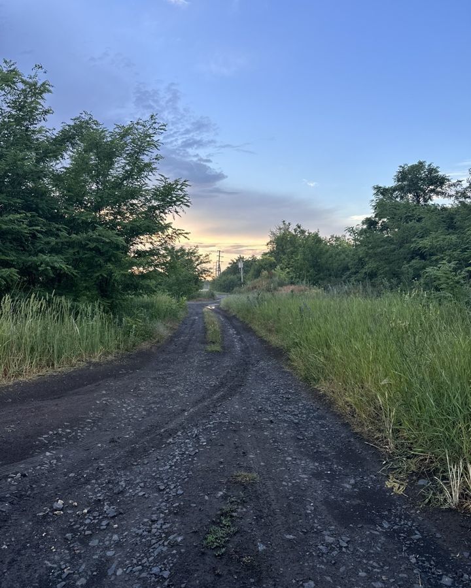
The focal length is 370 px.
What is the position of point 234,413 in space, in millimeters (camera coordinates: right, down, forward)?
(-14, 1675, 5133)

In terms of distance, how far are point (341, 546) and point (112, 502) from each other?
1.81 m

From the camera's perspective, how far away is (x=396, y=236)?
1669 centimetres

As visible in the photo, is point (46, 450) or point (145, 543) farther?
point (46, 450)

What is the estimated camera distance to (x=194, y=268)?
30484 mm

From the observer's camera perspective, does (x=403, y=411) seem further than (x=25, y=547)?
Yes

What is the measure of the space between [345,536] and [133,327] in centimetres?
818

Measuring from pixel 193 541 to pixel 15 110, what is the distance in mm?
10855

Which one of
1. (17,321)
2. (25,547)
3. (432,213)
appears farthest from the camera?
(432,213)

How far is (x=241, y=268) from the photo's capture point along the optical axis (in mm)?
40188

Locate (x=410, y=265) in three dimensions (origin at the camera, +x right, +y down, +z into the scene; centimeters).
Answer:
(729, -118, 1523)

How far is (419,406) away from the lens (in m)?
3.58

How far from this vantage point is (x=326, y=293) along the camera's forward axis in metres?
12.0

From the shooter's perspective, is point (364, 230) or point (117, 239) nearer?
point (117, 239)

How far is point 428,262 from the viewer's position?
14.3m

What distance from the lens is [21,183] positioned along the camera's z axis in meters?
9.09

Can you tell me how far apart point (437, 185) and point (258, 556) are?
23.4 meters

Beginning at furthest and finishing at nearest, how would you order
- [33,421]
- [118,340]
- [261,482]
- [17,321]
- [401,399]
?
1. [118,340]
2. [17,321]
3. [33,421]
4. [401,399]
5. [261,482]

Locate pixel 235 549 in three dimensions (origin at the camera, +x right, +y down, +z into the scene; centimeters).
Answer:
(0, 167, 239)

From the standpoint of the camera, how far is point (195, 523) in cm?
267

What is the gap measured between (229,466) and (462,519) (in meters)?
1.93

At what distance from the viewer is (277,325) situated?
1216cm

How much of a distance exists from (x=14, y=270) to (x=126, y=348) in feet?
10.2
